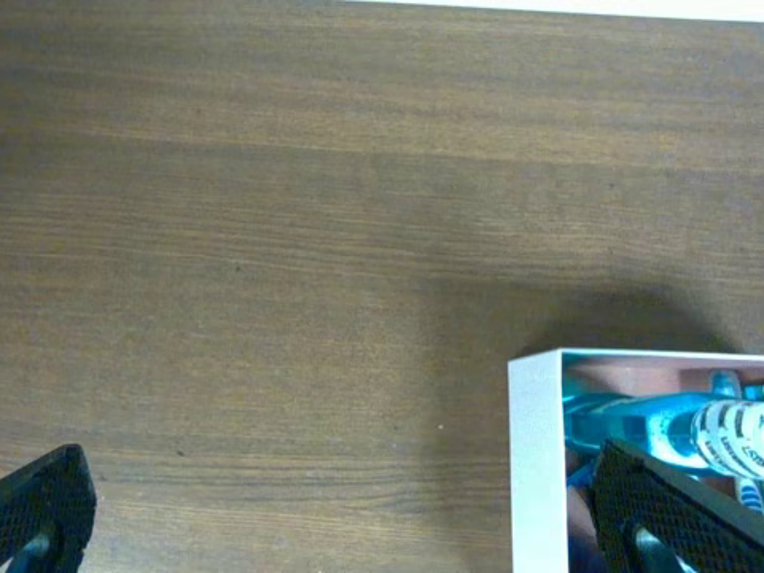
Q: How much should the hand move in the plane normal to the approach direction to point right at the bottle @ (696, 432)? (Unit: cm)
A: right: 16.1 centimetres / down: 9.1 centimetres
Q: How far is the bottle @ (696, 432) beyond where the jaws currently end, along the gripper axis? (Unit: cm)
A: roughly 11.2 centimetres
